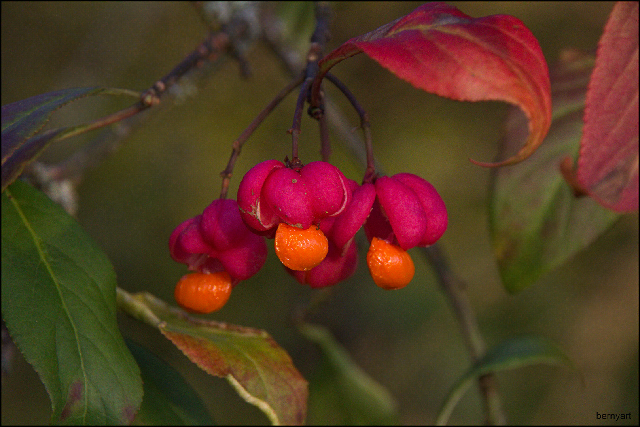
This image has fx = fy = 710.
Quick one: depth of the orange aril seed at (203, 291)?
About 0.082 m
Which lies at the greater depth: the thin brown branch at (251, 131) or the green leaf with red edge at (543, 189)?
The green leaf with red edge
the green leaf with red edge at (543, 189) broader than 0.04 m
Nope
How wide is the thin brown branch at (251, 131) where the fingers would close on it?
About 0.001 m
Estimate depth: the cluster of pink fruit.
About 0.075 m
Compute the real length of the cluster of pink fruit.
About 0.029 m
